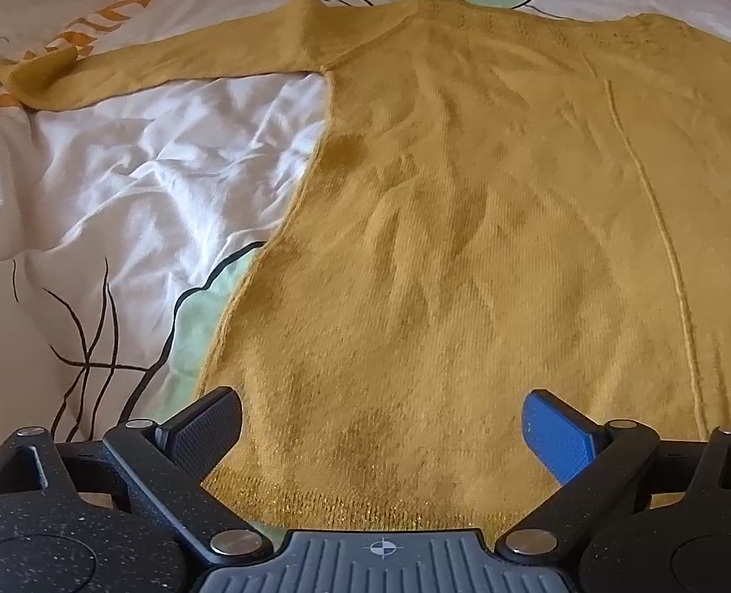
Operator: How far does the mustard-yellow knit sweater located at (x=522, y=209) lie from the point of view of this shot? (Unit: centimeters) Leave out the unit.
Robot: 24.5
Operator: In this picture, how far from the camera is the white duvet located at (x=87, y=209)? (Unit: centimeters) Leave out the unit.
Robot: 27.5
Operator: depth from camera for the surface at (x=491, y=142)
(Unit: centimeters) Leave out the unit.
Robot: 28.5
